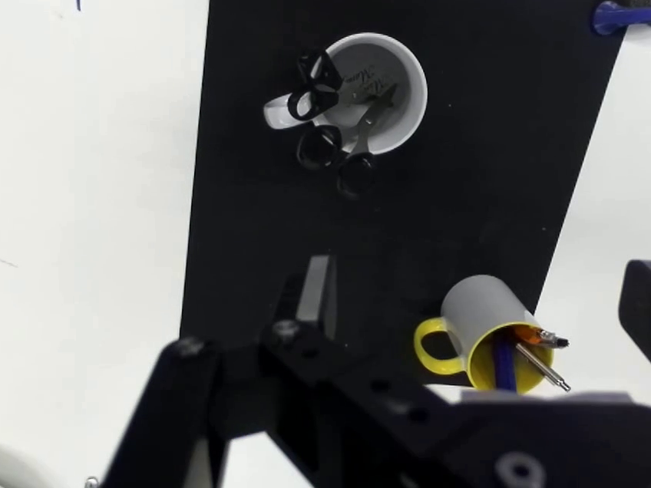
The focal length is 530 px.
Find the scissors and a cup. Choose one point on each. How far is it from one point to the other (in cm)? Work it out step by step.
Scissors: pixel (322, 141), depth ≈ 37.4 cm
Cup: pixel (482, 310), depth ≈ 49.7 cm
Gap across the image ≈ 20.0 cm
Depth gap = 49.7 - 37.4 = 12.3 cm
Straight-line distance = √(gap across the image² + depth gap²) = √(20.0² + 12.3²) = 23.5 cm
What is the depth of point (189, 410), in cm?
9.0
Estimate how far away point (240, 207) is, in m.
0.50
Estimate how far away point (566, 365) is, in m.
0.60
